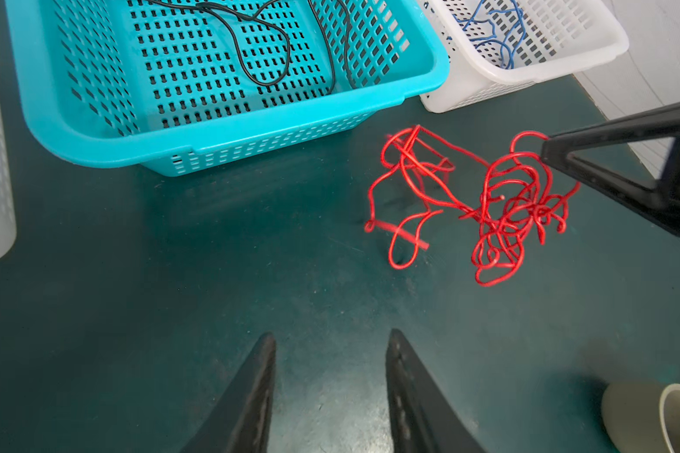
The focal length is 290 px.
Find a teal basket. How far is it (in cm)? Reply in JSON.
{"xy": [136, 90], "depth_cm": 25.5}
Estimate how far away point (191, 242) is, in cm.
22.7
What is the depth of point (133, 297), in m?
0.20
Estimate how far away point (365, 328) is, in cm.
23.9
